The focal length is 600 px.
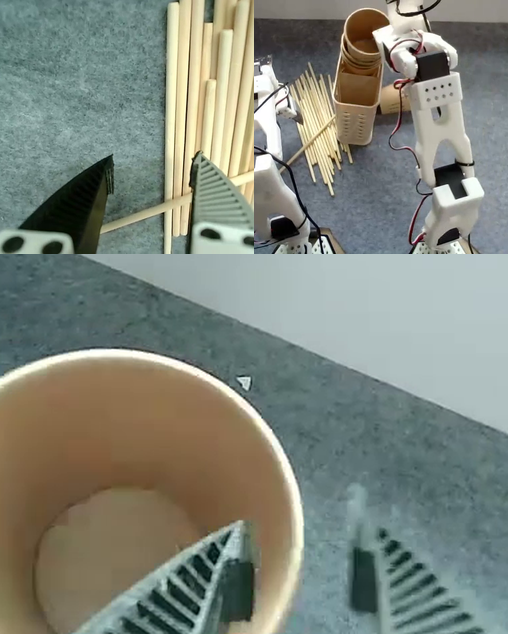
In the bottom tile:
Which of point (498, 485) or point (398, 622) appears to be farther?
point (498, 485)

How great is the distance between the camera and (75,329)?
0.419 m

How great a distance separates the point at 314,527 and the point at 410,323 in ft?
0.466

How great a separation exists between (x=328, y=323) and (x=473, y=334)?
0.096 meters

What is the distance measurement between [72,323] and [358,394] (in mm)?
203

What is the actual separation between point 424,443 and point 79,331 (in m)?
0.247

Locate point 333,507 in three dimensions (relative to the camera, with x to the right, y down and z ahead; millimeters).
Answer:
(49, 40, 376)

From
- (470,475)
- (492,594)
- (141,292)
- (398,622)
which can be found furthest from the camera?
(141,292)

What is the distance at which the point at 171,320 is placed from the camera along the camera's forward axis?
432 millimetres

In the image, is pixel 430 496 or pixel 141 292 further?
pixel 141 292

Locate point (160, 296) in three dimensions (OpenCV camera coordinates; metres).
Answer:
(-0.068, -0.108, 0.442)

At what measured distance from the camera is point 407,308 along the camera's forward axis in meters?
0.367

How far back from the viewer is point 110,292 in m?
0.438

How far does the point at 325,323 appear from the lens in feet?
1.330

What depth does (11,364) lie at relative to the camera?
399 mm

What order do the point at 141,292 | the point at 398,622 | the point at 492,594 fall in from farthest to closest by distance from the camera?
the point at 141,292 → the point at 492,594 → the point at 398,622

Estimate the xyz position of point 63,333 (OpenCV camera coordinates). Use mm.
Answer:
(-128, -75, 416)

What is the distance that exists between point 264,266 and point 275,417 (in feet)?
0.325

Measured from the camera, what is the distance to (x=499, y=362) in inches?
14.66

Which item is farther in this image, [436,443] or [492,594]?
[436,443]

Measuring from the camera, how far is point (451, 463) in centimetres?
40.2

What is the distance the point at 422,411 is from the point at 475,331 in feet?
0.251

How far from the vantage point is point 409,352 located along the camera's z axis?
0.396m
